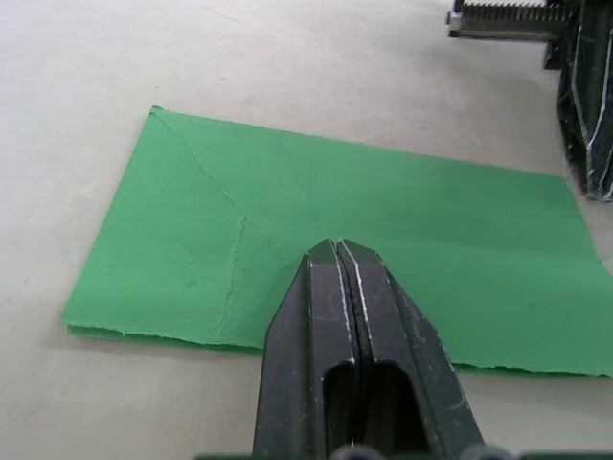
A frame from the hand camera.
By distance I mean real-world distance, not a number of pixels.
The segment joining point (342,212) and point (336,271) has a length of 0.040 m.
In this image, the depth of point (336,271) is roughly 0.073 m.
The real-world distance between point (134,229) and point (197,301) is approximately 0.027 m.
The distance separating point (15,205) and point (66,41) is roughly 0.077 m.
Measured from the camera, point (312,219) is 0.107 m away.
